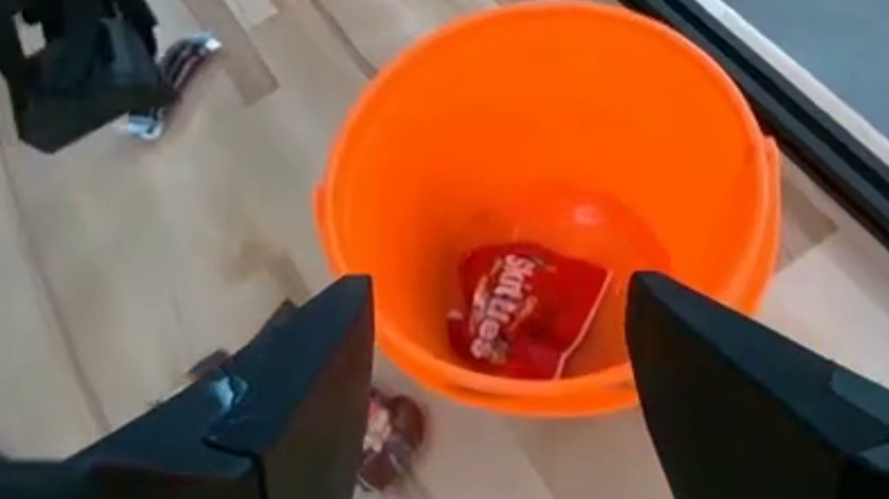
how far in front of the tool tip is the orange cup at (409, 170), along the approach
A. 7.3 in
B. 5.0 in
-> A. 7.3 in
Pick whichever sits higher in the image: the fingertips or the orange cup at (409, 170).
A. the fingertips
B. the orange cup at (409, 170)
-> B. the orange cup at (409, 170)
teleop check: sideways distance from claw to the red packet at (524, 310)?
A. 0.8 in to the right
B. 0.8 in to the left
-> A. 0.8 in to the right
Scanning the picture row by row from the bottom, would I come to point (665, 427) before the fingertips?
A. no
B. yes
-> B. yes
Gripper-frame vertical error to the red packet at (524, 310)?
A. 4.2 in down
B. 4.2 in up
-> A. 4.2 in down
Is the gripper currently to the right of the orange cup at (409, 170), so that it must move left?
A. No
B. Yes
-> B. Yes
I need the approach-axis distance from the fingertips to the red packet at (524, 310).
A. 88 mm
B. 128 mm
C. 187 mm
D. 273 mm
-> C. 187 mm
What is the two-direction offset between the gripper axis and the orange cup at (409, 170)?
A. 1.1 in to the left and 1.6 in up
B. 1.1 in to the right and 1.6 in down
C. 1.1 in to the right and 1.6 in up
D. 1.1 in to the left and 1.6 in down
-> D. 1.1 in to the left and 1.6 in down
